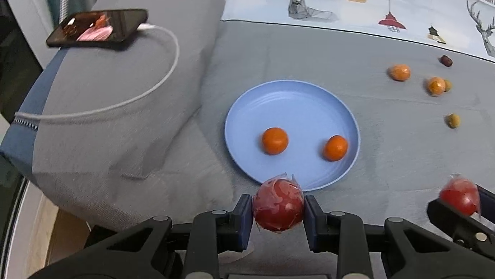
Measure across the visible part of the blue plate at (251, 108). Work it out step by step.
Real size ~ 20.1 cm
Opposite edges: (225, 121), (359, 147)
Size in the image = sqrt((359 - 225)**2 + (147 - 121)**2) = 136 px
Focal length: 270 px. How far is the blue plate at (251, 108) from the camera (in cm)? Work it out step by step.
Depth = focal length * real size / size in the image = 270 * 20.1 / 136 = 39.9 cm
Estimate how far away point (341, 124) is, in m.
0.416
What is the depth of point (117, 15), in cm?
29.4
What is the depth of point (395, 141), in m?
0.416
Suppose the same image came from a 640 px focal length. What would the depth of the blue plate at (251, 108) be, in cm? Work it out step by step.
Depth = focal length * real size / size in the image = 640 * 20.1 / 136 = 94.6 cm
